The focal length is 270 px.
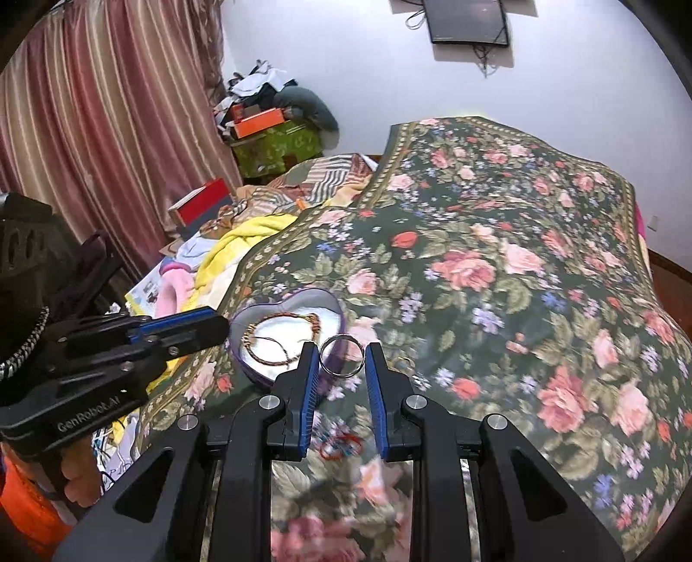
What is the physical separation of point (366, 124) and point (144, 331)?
169.3 cm

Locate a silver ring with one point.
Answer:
(341,355)

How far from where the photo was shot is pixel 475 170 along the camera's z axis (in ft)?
1.761

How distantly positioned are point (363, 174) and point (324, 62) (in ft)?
3.242

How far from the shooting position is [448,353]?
8.02 inches

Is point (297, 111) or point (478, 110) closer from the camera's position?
point (478, 110)

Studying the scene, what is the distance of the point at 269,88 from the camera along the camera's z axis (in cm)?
119.6

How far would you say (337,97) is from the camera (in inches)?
54.16

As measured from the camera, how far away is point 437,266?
247mm

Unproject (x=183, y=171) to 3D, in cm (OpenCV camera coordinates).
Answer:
(-100.9, -75.2, 142.6)

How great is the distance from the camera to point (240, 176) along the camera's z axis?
1.660 metres

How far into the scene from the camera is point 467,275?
9.11 inches

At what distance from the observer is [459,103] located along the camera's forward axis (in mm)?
1051

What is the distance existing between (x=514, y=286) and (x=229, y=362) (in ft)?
0.924

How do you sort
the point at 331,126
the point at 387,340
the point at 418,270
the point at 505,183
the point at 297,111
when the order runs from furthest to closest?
the point at 331,126, the point at 297,111, the point at 505,183, the point at 418,270, the point at 387,340

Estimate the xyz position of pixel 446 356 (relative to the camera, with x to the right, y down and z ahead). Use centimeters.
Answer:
(9.0, 5.8, 20.3)

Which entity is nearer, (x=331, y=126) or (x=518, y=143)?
(x=518, y=143)

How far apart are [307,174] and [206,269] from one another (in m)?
0.743
